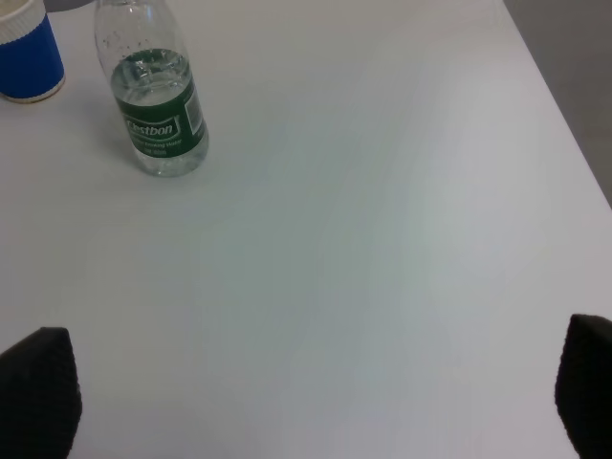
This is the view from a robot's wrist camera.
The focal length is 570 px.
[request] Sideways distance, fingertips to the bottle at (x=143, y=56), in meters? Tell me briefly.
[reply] Maybe 0.108 meters to the left.
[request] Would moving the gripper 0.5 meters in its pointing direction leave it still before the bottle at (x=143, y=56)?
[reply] no
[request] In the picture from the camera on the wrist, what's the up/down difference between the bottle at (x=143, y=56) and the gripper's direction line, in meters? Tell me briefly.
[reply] Move 0.035 meters up.
